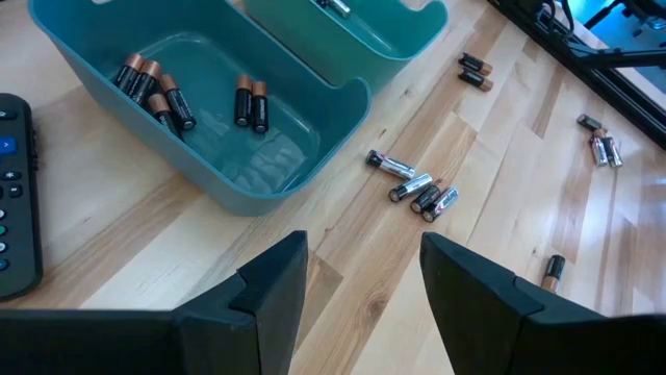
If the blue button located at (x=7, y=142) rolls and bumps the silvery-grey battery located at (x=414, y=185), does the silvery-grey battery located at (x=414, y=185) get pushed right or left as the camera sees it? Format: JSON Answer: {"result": "right"}
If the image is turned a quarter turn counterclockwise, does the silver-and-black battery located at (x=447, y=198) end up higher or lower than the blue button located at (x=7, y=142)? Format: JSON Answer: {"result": "higher"}
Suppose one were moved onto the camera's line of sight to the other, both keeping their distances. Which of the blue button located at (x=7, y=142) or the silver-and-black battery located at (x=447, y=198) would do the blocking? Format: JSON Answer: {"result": "the blue button"}
